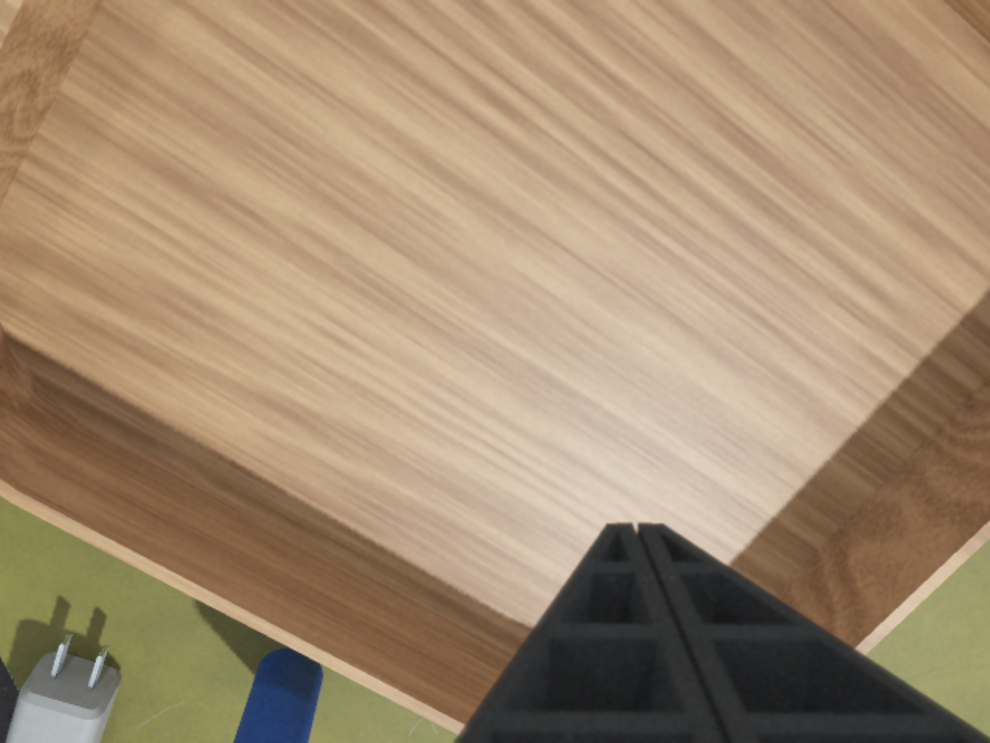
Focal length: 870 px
Measured only along the gripper's pointing direction, how far away from the fingertips is the tray at 526,297 in centimeters?
16.3 centimetres
How far in front of the end effector tip, along its axis, is the plug at 65,700 in centimeters?
13.9 centimetres
Are you pointing at the tray at 526,297 closely enough that the miss is under 5 centimetres?
Yes
what correction lines the end effector up with the plug at 65,700? horizontal and vertical
(in centimeters)
16.2 centimetres to the left, 15.4 centimetres down
Is the cylinder at 282,700 still farther away than 6 centimetres along the line the tool tip is pointing?
Yes
Is the cylinder at 282,700 right of the gripper or left of it?
Left
